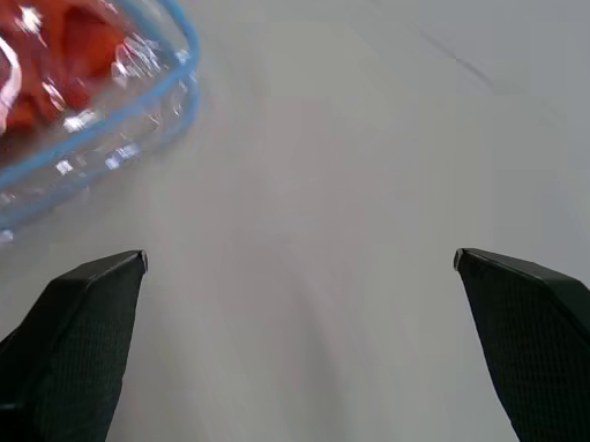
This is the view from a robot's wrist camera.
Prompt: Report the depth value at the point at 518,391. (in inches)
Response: 3.1 inches.

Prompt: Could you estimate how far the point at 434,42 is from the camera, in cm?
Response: 29.0 centimetres.

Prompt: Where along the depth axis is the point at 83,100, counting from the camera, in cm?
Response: 20.7 centimetres.

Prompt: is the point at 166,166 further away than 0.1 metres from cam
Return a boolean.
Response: True

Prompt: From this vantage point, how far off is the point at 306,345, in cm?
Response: 18.7 centimetres.

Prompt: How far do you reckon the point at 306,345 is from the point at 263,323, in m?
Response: 0.020 metres.

